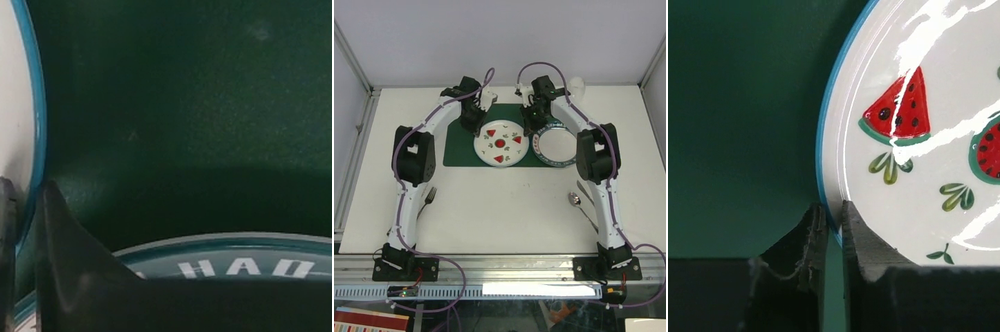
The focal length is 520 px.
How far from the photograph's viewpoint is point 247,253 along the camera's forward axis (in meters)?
0.153

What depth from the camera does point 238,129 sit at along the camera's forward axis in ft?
0.498

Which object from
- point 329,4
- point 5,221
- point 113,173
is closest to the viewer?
point 5,221

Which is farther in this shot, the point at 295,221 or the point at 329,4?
the point at 295,221

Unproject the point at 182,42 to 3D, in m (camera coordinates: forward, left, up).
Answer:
(0.141, -0.004, 0.033)

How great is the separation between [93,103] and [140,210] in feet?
0.120

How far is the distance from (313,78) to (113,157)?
0.057 m

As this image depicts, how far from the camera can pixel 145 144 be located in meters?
0.154

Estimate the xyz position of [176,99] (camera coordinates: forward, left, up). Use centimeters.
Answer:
(14.8, -0.3, 1.8)

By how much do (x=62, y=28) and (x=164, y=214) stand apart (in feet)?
0.209

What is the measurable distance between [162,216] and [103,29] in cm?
5.9

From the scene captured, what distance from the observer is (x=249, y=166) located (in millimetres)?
156

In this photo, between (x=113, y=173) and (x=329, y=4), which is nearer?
(x=329, y=4)

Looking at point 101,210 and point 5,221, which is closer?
point 5,221

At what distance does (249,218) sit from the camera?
0.535ft

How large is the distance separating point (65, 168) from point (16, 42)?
0.141 ft

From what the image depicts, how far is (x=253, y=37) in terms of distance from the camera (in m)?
0.141

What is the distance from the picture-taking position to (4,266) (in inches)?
3.21

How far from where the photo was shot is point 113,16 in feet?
0.453

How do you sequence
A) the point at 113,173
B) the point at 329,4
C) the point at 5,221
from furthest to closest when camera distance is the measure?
the point at 113,173, the point at 329,4, the point at 5,221

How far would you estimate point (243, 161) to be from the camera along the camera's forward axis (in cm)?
15.6

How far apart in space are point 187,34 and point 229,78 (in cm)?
1.7

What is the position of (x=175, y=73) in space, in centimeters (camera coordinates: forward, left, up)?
(14.5, -0.2, 2.5)
